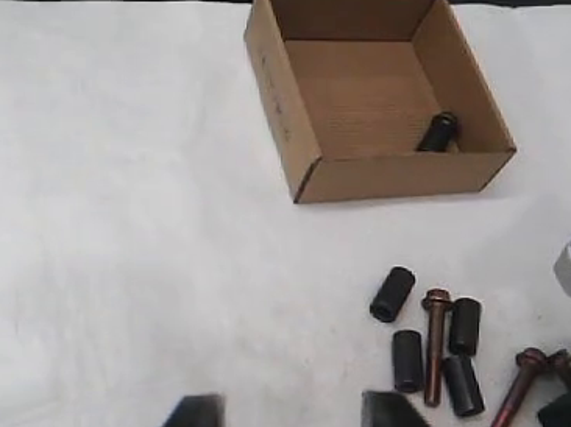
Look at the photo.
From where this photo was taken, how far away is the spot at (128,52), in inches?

about 21.9 inches

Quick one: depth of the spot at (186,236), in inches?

about 19.0 inches

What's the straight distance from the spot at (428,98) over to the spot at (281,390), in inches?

about 11.0 inches

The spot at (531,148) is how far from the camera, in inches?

about 24.4 inches

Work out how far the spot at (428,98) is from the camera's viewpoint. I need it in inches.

about 24.0 inches

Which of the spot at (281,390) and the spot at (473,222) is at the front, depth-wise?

the spot at (281,390)

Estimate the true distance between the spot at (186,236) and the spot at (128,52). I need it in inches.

about 6.2 inches

